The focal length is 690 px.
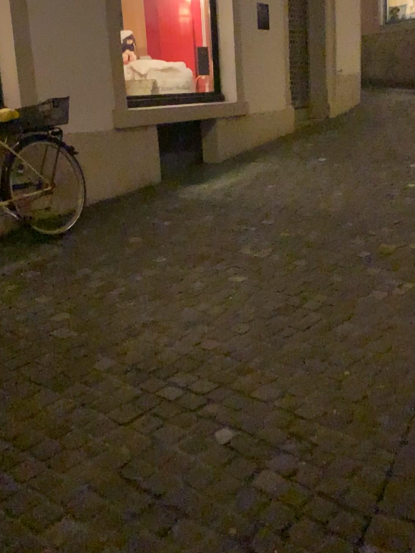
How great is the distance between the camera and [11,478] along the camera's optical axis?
2.28 meters

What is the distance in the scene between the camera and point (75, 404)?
2.67 m

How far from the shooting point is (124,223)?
499cm

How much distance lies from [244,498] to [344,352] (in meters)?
1.01

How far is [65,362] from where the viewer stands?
9.81ft

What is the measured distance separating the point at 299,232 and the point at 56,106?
6.37ft

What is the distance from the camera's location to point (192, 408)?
260cm

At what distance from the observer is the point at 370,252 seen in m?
4.09

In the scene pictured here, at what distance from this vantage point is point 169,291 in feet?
12.1

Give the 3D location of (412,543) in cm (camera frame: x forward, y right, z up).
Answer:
(188, 56, -73)

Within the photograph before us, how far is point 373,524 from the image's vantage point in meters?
1.97

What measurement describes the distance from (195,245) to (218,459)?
2237 mm

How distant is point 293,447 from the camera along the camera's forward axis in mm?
2342

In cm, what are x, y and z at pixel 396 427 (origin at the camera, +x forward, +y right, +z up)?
(240, 66, -53)

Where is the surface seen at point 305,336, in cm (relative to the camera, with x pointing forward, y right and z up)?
(310, 44, -27)
